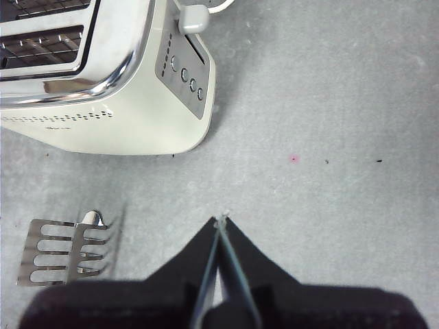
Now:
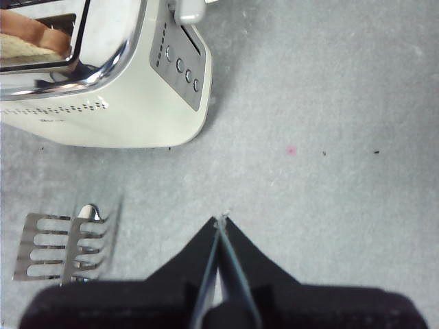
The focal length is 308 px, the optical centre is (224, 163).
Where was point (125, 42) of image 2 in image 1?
[131, 52]
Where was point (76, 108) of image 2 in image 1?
[82, 116]
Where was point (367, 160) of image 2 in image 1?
[369, 169]
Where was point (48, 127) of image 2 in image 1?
[53, 134]
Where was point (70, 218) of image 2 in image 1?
[74, 224]
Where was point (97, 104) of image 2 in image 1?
[103, 113]
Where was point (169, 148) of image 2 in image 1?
[173, 155]
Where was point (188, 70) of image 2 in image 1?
[192, 80]
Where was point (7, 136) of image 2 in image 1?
[12, 142]
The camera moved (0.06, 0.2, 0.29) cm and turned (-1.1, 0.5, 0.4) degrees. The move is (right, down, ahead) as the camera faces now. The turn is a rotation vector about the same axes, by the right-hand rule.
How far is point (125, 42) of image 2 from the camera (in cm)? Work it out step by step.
Same point in image 1: (131, 52)
Lens distortion: small
Corrected for the turn = (131, 52) rotated by (1.1, -0.5, -0.4) degrees = (127, 46)
Shift in y = 46 - 42 = 4 px, too small to triangulate
Estimated depth ~ 23.7 cm
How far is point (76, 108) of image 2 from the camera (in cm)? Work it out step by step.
Same point in image 1: (82, 116)
Lens distortion: small
Corrected for the turn = (82, 116) rotated by (1.1, -0.5, -0.4) degrees = (78, 111)
Shift in y = 111 - 108 = 3 px, too small to triangulate
Estimated depth ~ 27.5 cm
